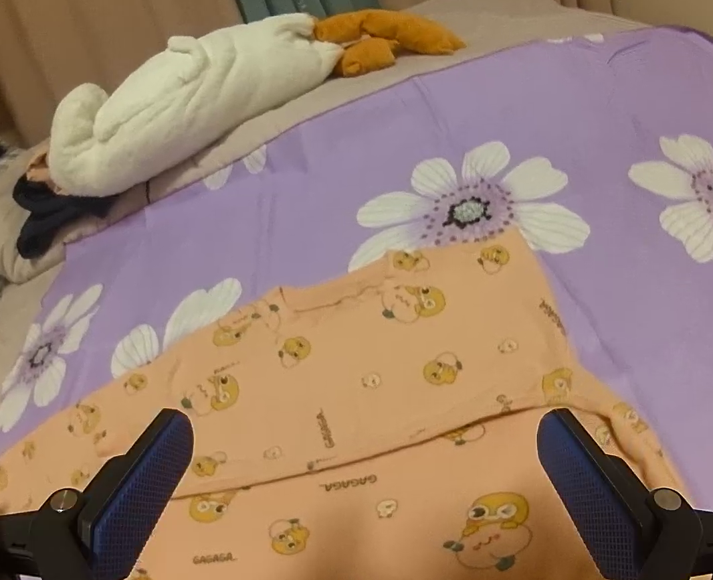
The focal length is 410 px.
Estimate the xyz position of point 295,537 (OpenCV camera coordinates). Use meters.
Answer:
(-0.037, 0.143, 0.208)

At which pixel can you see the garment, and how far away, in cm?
[370, 437], 24.9 cm

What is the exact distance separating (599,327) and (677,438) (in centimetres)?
9.8

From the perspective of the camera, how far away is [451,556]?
17.7 centimetres

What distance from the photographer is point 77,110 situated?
526 millimetres

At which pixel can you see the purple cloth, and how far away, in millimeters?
[704,370], 195 millimeters

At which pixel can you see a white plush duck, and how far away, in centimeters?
(183, 101), 54.2 centimeters

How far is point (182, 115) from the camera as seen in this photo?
547mm

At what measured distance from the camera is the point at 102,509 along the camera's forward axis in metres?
0.063

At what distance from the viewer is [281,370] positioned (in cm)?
31.2

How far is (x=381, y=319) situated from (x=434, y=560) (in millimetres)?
184

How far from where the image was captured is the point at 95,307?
49.6 centimetres

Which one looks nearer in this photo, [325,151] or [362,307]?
[362,307]

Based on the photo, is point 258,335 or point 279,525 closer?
point 279,525

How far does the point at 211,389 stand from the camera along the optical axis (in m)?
0.320

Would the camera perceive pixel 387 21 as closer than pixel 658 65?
No

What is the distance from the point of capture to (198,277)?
1.502ft

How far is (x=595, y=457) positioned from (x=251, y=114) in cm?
67.3

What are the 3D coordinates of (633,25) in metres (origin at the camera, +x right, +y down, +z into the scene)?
(0.531, -0.517, 0.541)

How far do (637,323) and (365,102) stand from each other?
0.464 m
